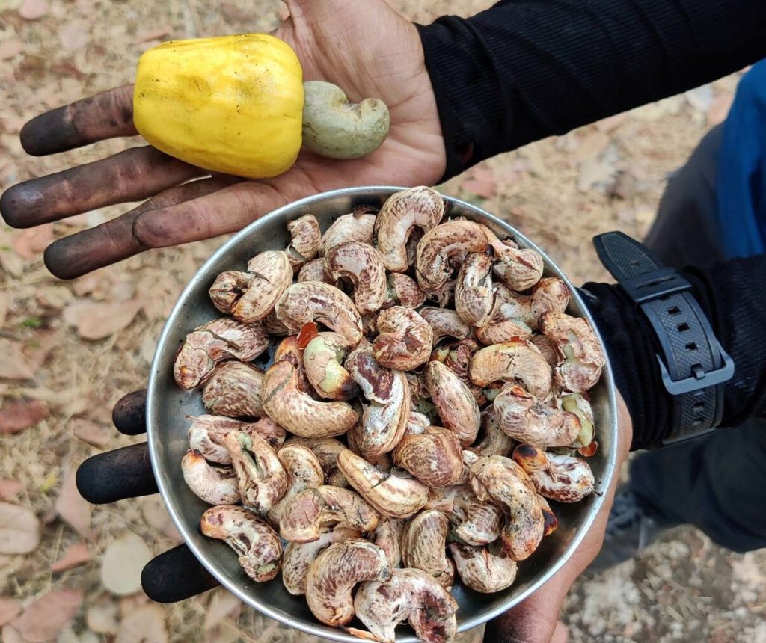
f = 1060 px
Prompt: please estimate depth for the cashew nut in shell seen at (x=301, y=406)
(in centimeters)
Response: 43 cm

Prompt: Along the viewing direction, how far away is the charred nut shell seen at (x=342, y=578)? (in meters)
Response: 0.40 m

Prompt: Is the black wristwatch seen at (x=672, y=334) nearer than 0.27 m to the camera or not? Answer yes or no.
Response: no

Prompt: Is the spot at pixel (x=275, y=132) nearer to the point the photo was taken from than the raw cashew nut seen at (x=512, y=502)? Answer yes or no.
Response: no

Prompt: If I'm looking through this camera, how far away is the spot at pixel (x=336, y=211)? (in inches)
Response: 19 in

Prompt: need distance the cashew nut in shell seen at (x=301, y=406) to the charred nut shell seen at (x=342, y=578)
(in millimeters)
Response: 70 mm

